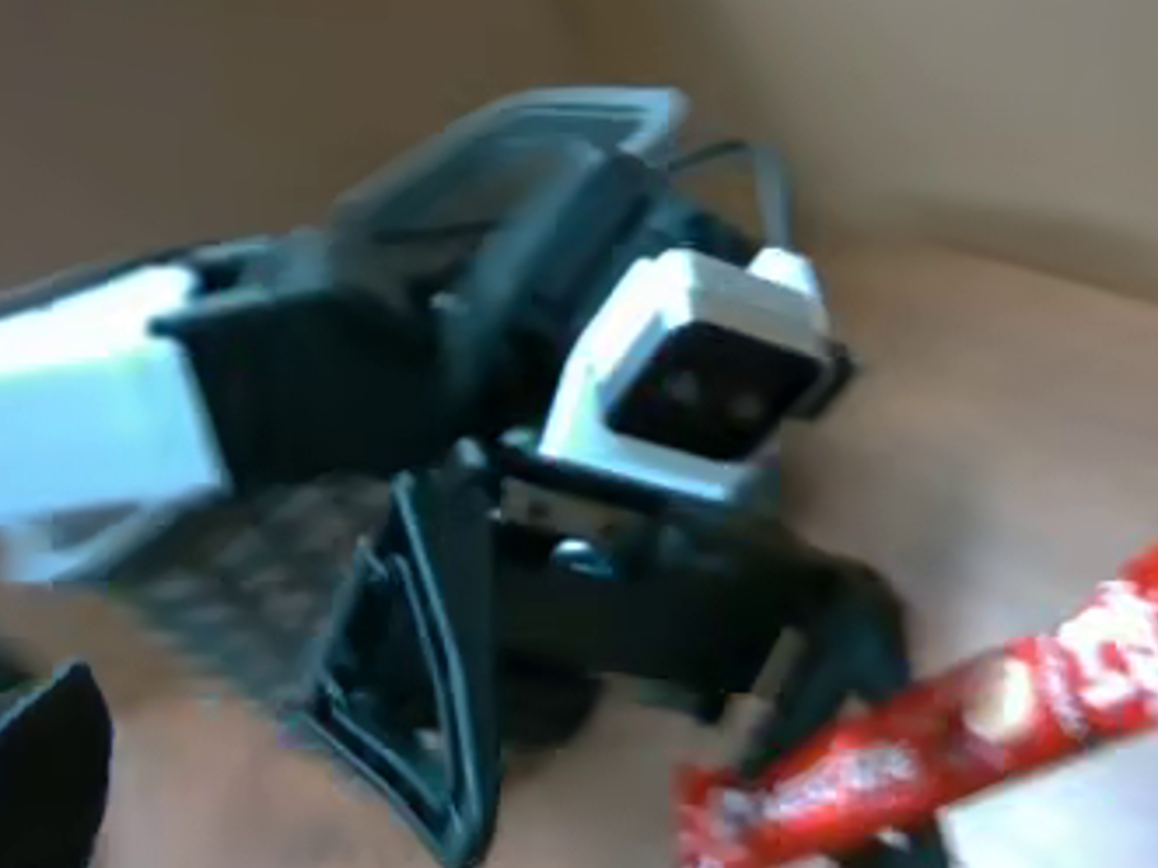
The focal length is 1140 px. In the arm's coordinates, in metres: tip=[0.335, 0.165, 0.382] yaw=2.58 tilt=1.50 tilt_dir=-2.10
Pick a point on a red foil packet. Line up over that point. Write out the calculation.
Red foil packet: pixel (1044, 698)
Going straight down, the gripper lands: below the picture
Offset right in the picture ≈ 0.026 m
Offset up in the picture ≈ 0.078 m
Picture right, in the arm's axes = (cos(yaw), sin(yaw)) = (cos(2.58), sin(2.58)) = (-0.846, 0.533)
Picture up, in the arm's axes = (-sin(yaw), cos(yaw)) = (-0.533, -0.846)
Move = offset right × picture right + offset up × picture up = 0.026 × (-0.846, 0.533) + 0.078 × (-0.533, -0.846) = (-0.064, -0.052) m
Target = tip + move = (0.335, 0.165) + (-0.064, -0.052) = (0.271, 0.113) m
Distance to move = √((-0.064)² + (-0.052)²) = 0.082 m
Lined up before moving (within 0.02 m)? 0.082 ≥ 0.02, so no
